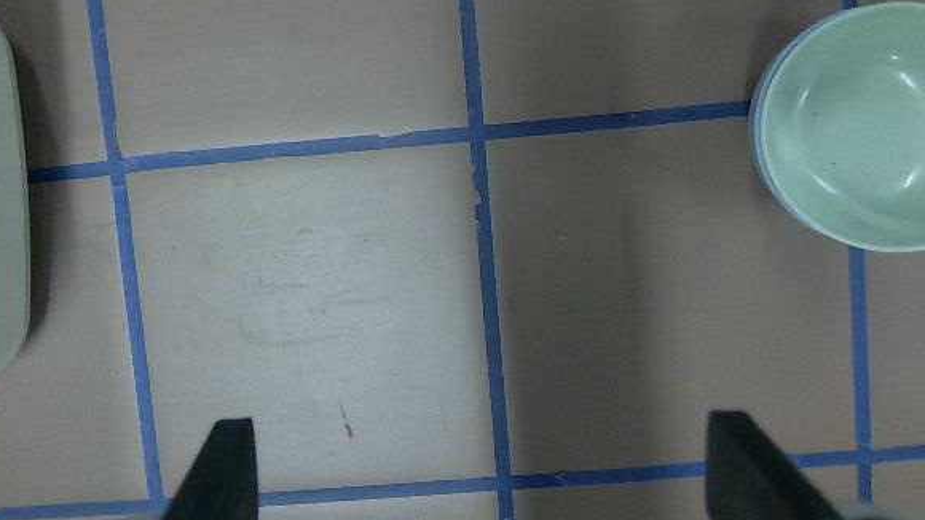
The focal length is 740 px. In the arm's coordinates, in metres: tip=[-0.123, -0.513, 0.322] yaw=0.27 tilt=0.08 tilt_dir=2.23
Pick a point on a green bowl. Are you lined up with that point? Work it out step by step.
Green bowl: at (838, 106)
Spot straight below the gripper: (456, 231)
Gap right in the image ≈ 0.239 m
Gap up in the image ≈ 0.077 m
Image right, in the arm's axes = (cos(yaw), sin(yaw)) = (cos(0.27), sin(0.27)) = (0.964, 0.267)
Image up, in the arm's axes = (-sin(yaw), cos(yaw)) = (-0.267, 0.964)
Move = gap right × image right + gap up × image up = 0.239 × (0.964, 0.267) + 0.077 × (-0.267, 0.964) = (0.210, 0.138) m
New position = tip + move = (-0.123, -0.513) + (0.210, 0.138) = (0.087, -0.375) m
Distance to move = √(0.210² + 0.138²) = 0.251 m
Lined up (within 0.02 m)? 0.251 ≥ 0.02, so no
